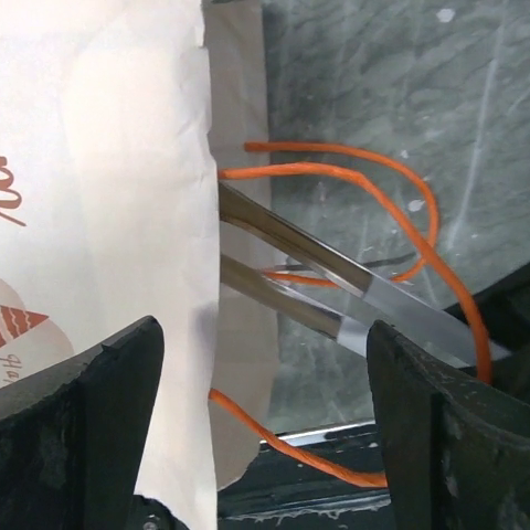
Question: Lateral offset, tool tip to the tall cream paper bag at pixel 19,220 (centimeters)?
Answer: 8.9 cm to the left, roughly.

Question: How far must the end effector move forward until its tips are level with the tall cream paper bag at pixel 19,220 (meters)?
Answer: It's 0.040 m.

